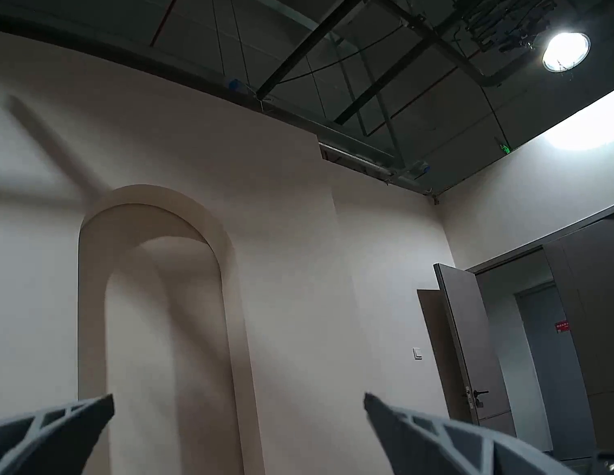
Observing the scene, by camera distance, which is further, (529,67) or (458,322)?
(529,67)

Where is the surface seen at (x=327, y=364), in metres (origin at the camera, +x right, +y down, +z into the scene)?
(0.132, 0.687, 2.138)

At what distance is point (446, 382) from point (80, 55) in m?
3.413

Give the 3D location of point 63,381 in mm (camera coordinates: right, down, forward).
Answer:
(-873, 511, 1242)

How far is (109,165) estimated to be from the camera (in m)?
1.801

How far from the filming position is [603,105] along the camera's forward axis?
3.150 m

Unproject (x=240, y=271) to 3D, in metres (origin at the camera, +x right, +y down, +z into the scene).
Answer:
(-0.332, 0.170, 2.033)

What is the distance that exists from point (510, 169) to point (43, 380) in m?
3.999

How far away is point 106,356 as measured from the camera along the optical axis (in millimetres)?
1556

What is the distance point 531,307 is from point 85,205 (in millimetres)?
5473

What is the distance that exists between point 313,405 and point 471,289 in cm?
231.6

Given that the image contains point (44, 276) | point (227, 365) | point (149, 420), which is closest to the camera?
point (44, 276)

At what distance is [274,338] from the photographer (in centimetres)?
197.7

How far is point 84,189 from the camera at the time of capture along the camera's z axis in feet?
5.444

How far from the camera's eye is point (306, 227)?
8.423ft

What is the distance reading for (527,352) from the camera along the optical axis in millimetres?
5140

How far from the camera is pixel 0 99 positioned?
1573 millimetres

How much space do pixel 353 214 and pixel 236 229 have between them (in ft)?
4.671

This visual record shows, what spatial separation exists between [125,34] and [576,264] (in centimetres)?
445.5

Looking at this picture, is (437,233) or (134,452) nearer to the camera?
(134,452)

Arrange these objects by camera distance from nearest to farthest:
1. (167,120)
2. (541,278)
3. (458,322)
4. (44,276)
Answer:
(44,276)
(167,120)
(458,322)
(541,278)

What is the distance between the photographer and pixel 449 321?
325.0cm

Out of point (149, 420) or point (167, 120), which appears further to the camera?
point (167, 120)
